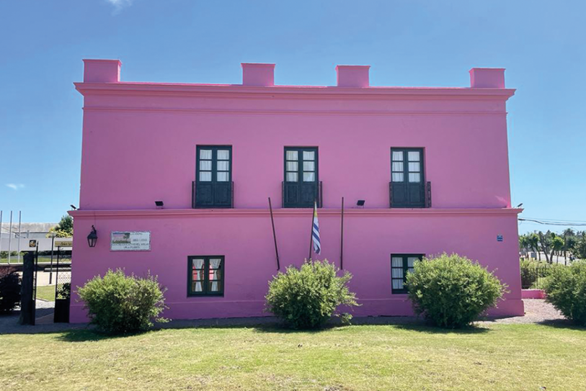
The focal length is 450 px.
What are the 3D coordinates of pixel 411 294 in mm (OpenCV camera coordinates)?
(2973, 2482, 11344)

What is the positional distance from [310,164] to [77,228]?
6.81m

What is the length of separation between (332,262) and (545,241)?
4758cm

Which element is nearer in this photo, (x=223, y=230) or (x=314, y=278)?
(x=314, y=278)

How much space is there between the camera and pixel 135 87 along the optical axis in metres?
12.9

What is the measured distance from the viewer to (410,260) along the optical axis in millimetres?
13250

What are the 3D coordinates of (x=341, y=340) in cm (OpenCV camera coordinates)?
(97, 290, 906)

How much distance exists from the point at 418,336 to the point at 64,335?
7865 mm

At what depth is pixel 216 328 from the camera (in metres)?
11.0

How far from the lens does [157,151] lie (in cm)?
1302

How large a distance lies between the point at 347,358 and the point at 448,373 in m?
1.60

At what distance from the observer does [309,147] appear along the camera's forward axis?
44.2 feet

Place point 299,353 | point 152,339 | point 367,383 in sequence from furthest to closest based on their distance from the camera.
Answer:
point 152,339, point 299,353, point 367,383

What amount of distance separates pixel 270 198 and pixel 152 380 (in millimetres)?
7150

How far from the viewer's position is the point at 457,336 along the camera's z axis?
9.68 m

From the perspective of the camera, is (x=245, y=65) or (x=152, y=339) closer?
(x=152, y=339)

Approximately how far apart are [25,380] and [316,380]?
433 cm

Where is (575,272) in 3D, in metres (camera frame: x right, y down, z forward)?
(7.21, 1.97, 11.53)

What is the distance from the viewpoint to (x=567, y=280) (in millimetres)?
11312

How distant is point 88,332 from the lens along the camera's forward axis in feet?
34.6

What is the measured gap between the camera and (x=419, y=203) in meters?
13.4

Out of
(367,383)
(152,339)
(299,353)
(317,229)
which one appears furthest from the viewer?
(317,229)

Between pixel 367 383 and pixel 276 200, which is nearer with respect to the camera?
pixel 367 383
